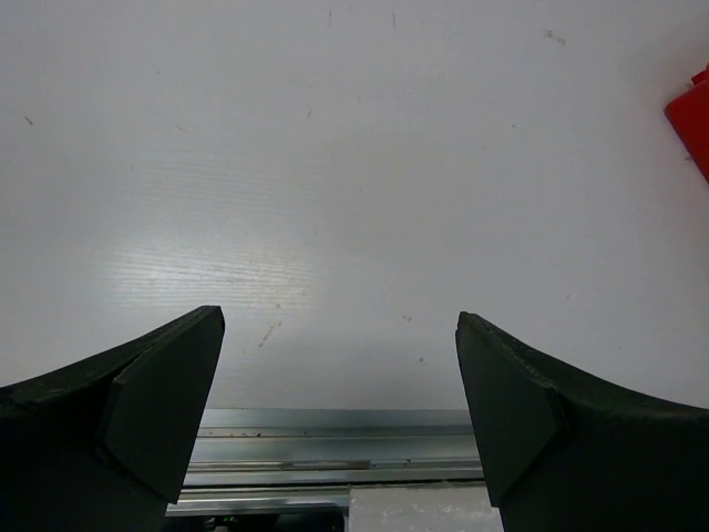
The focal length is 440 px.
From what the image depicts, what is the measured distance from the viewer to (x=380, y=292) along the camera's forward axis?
39.8 centimetres

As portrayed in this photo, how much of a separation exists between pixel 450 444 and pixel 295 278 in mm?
210

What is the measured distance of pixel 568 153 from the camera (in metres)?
0.44

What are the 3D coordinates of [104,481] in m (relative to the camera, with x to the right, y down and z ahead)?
(-0.048, 0.040, 0.082)

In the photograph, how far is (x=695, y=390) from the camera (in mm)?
433

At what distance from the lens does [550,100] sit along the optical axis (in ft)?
1.45

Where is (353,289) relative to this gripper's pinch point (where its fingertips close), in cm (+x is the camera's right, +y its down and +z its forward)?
(0.6, 0.1, 24.5)

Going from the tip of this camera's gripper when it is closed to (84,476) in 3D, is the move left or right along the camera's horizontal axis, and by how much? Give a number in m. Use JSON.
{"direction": "left", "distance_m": 0.042}

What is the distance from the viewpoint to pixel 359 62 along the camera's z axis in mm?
419

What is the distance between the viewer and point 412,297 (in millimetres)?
402

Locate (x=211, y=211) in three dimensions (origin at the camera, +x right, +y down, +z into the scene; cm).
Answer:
(-12.7, -5.2, 38.3)

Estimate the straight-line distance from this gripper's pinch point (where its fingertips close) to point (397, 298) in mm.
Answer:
254

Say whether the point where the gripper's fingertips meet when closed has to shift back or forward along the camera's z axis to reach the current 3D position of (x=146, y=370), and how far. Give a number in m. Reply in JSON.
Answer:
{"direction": "back", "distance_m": 0.052}

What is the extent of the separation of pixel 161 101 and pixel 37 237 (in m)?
0.16

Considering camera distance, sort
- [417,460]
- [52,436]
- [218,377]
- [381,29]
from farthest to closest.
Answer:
1. [381,29]
2. [417,460]
3. [218,377]
4. [52,436]

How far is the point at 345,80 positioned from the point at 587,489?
0.41m

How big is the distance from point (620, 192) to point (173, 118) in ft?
1.46

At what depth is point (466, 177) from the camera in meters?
0.42

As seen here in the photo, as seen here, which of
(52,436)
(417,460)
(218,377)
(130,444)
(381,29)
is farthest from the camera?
(381,29)

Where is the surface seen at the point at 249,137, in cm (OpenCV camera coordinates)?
(-9.5, -12.0, 39.5)

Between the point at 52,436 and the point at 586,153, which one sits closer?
the point at 52,436

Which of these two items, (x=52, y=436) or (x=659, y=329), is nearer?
(x=52, y=436)

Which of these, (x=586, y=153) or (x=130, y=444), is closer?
(x=130, y=444)

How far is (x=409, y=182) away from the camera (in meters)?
0.41

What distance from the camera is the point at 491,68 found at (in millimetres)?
438

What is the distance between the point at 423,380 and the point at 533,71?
0.33m

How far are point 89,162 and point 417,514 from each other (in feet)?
1.37
